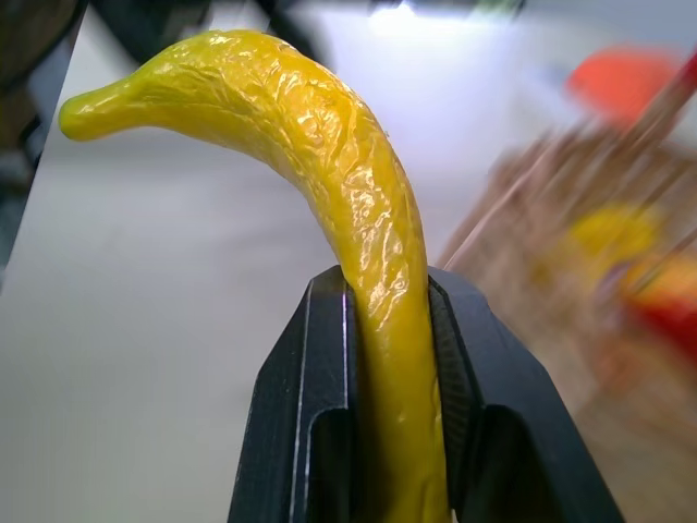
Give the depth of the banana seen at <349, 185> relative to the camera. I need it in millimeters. Roughly 86 millimeters.
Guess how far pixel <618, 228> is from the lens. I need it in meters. 0.229 meters or so.
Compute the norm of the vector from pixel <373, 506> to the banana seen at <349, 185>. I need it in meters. About 0.057 meters, straight-line.
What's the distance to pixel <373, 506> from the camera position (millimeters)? It's about 66 millimeters away.
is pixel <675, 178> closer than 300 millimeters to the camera Yep.
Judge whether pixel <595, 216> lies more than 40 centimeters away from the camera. Nope.
